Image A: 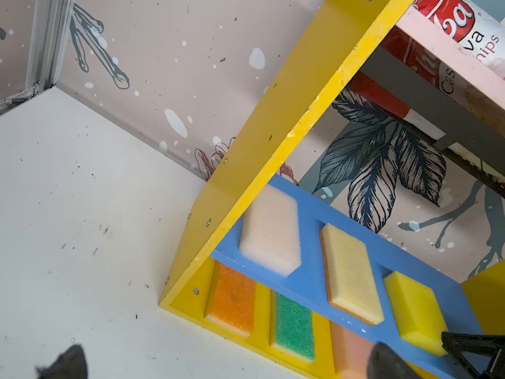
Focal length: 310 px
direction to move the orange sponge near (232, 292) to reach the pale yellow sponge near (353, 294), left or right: right
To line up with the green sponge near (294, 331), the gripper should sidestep right.
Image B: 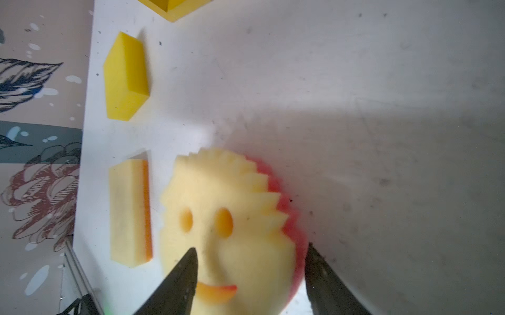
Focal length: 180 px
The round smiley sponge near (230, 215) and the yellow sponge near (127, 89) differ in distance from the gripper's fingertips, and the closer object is the round smiley sponge.
